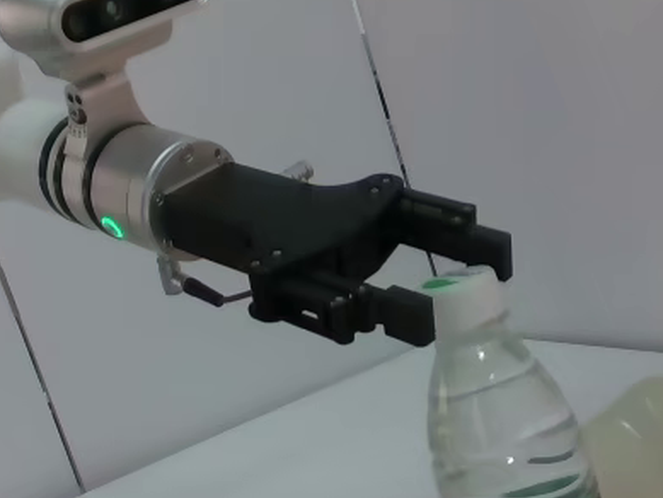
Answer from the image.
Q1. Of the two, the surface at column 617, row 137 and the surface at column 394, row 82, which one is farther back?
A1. The surface at column 394, row 82.

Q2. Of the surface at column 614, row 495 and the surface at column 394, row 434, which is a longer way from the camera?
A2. The surface at column 394, row 434.

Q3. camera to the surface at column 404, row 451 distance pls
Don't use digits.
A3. Seven hundred sixty millimetres.

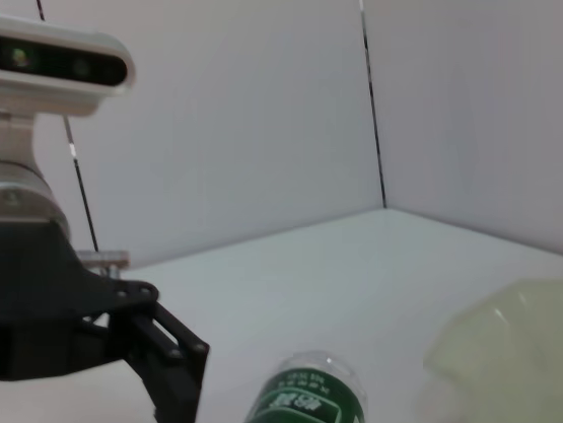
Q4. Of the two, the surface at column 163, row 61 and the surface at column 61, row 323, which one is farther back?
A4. The surface at column 163, row 61.

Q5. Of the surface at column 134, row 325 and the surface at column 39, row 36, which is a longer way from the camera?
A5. The surface at column 39, row 36.

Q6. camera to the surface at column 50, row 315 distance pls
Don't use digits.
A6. Two hundred twenty-one millimetres.

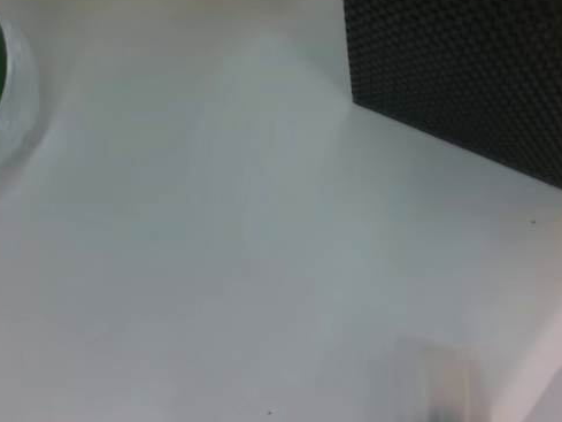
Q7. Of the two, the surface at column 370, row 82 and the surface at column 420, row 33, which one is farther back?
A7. The surface at column 370, row 82.

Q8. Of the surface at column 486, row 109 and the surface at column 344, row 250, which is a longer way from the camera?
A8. The surface at column 344, row 250.

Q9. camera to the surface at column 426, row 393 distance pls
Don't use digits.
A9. One hundred ninety-six millimetres.

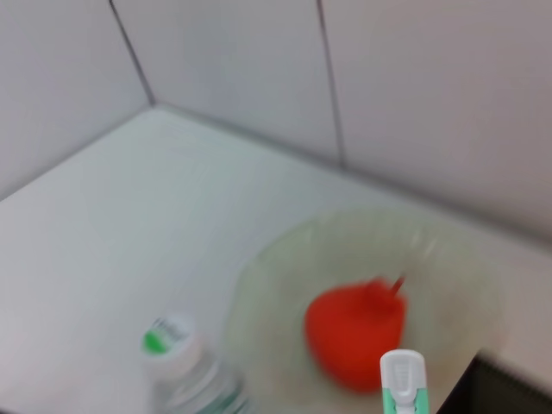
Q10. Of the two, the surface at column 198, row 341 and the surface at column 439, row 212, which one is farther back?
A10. The surface at column 439, row 212.

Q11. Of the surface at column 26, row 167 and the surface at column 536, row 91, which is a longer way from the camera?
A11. The surface at column 26, row 167.

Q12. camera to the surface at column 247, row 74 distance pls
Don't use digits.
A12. Six hundred eighty millimetres.

